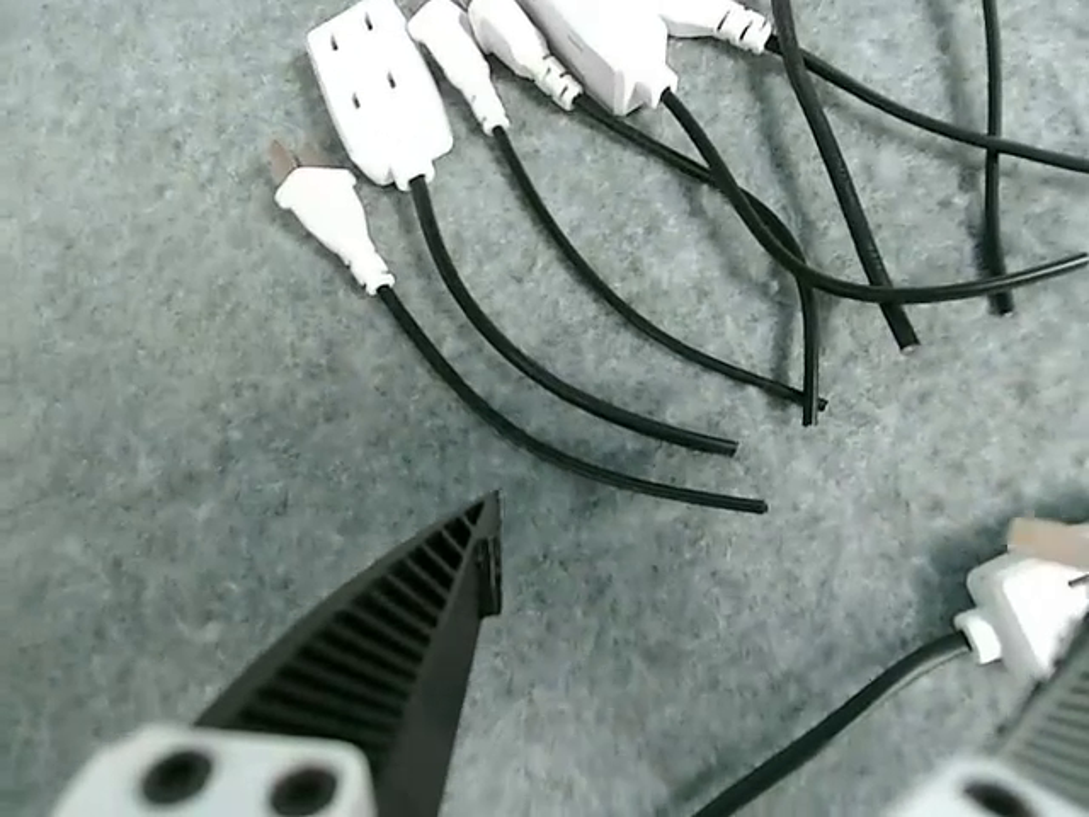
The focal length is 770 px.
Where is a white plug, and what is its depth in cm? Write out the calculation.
Location: (504, 33)
Edge pixels: (507, 66), (543, 37)
Size in the image = sqrt((543 - 507)^2 + (66 - 37)^2) = 46 px
True size: about 1.3 cm
Depth = focal length * true size / size in the image = 770 * 1.3 / 46 = 21.8 cm
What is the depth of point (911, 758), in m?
0.18
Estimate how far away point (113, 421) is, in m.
0.23
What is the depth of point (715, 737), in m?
0.19
